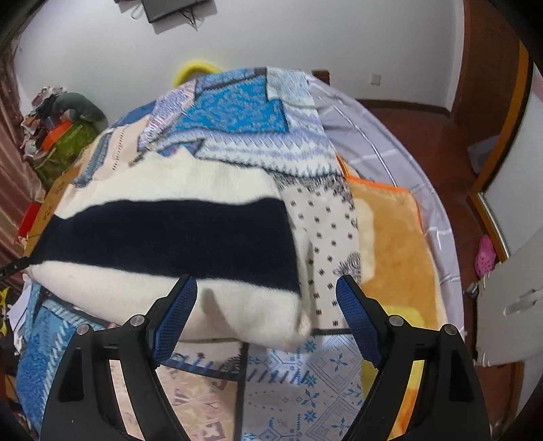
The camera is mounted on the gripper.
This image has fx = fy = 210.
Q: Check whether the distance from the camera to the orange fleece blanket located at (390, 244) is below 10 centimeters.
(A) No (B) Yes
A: A
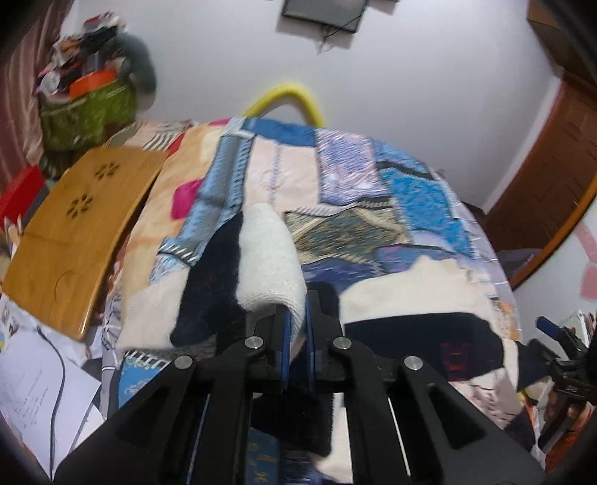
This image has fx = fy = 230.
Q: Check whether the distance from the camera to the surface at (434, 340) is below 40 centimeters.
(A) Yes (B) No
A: A
